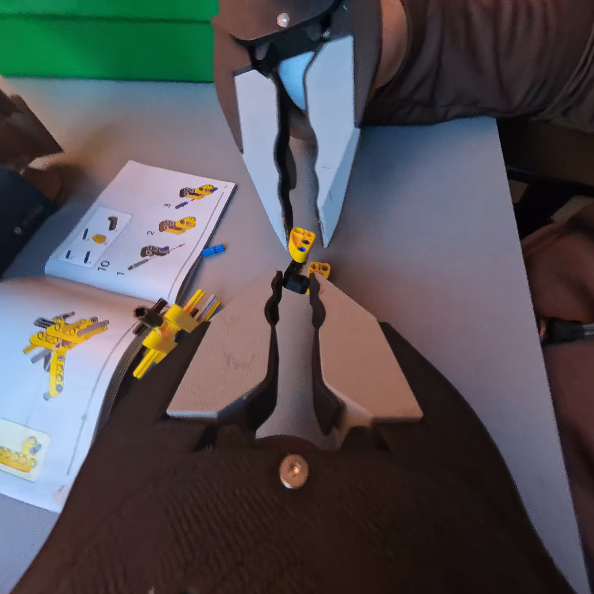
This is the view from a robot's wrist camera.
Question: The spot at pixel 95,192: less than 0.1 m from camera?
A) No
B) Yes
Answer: A)

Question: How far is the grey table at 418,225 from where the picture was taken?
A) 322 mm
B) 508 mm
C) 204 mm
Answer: C)

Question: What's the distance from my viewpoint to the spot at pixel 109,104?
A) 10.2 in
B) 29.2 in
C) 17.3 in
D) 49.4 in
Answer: A)

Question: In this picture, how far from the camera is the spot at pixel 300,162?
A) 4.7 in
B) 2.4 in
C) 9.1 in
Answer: C)

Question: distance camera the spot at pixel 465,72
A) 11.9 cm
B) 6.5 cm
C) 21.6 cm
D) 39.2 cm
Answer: C)

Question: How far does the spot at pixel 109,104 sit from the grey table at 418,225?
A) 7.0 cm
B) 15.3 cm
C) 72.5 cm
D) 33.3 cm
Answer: D)

